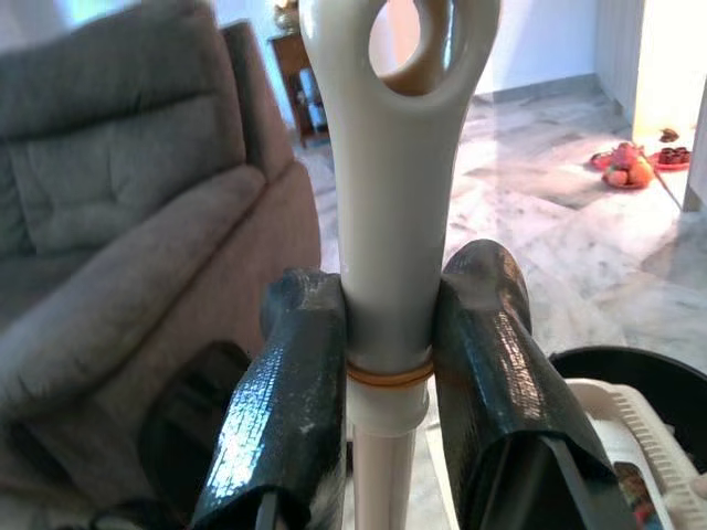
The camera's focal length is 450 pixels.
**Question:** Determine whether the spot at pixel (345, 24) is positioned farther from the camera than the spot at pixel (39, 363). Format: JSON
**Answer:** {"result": false}

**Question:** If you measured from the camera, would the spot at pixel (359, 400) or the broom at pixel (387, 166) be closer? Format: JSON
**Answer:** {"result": "broom at pixel (387, 166)"}

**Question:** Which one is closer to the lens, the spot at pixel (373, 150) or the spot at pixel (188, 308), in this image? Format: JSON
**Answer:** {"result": "spot at pixel (373, 150)"}

